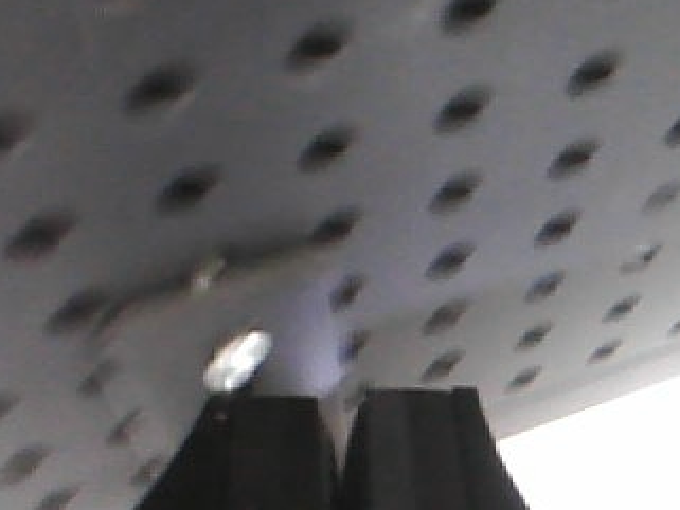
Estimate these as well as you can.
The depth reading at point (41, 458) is 6 inches.
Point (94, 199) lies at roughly 4 inches from the camera.
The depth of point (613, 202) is 6 inches.
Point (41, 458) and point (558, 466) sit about 4 inches from each other.
